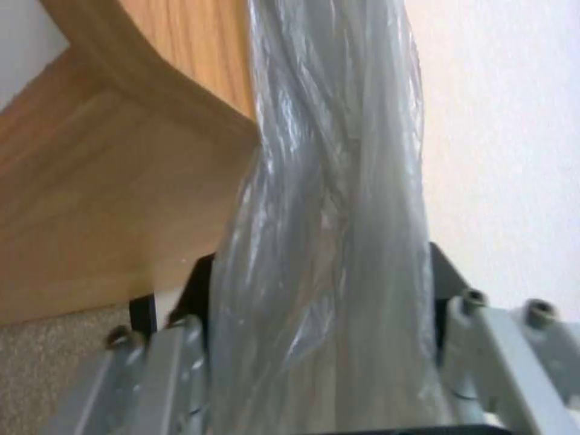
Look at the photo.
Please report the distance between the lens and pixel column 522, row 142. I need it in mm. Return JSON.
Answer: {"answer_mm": 296}
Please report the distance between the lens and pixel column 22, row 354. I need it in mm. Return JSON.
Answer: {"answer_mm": 384}
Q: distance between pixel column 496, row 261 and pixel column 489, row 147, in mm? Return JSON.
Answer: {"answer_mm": 89}
